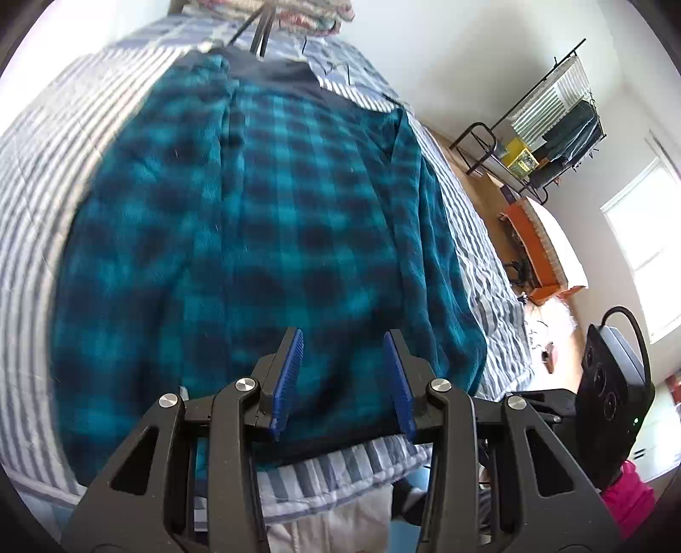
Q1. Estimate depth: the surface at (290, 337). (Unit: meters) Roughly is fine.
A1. roughly 0.12 meters

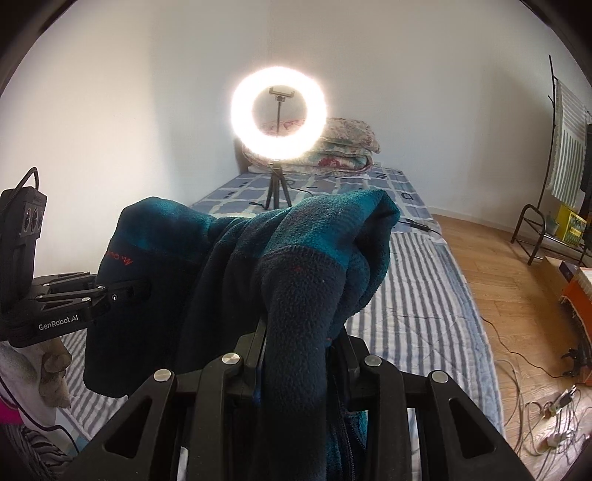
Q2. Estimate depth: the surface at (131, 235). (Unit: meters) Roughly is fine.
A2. roughly 0.16 meters

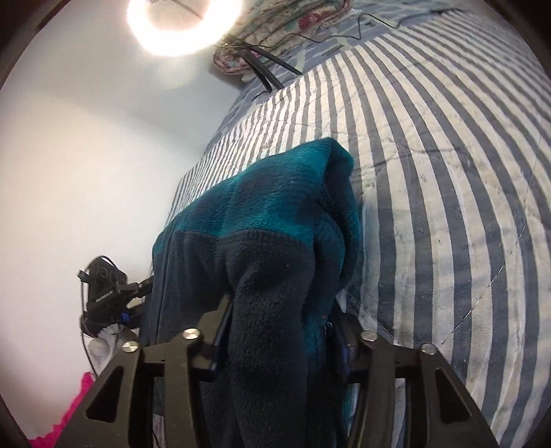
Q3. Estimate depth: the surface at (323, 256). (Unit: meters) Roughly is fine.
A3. roughly 0.10 meters

